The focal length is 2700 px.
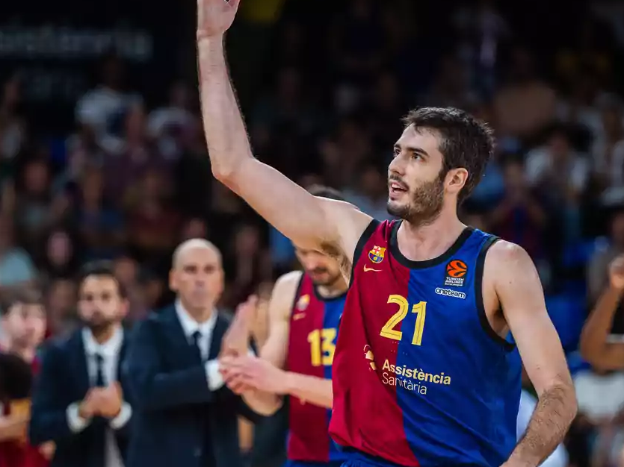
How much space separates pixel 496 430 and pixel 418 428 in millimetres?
329

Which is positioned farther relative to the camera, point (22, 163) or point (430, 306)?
point (22, 163)

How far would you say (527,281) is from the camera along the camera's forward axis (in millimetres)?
9357

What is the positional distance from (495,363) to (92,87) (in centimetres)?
2152

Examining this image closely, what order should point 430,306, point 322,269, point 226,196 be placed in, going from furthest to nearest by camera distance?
1. point 226,196
2. point 322,269
3. point 430,306

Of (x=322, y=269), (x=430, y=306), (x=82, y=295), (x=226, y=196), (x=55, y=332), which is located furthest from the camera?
(x=226, y=196)

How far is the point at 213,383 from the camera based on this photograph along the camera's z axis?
46.0ft

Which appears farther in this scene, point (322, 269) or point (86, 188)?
point (86, 188)

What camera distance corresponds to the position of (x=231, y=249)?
2560 cm

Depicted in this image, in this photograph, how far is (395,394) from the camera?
31.9 ft

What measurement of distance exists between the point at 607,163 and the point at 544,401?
19484 mm

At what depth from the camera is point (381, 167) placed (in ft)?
92.2

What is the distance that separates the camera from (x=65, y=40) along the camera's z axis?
102 feet

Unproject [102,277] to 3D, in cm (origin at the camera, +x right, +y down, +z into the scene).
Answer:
(-124, 26, 1590)

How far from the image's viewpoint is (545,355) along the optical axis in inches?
362

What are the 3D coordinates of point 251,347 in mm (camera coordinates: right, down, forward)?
(-380, 716, 16931)

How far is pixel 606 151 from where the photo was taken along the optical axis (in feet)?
93.5

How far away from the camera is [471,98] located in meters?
30.9

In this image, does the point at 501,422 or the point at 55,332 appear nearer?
the point at 501,422

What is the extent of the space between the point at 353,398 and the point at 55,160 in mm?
19494

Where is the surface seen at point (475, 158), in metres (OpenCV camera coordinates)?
(0.61, -0.28, 10.02)

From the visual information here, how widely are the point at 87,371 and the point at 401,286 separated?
20.4ft

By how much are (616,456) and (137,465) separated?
916 centimetres
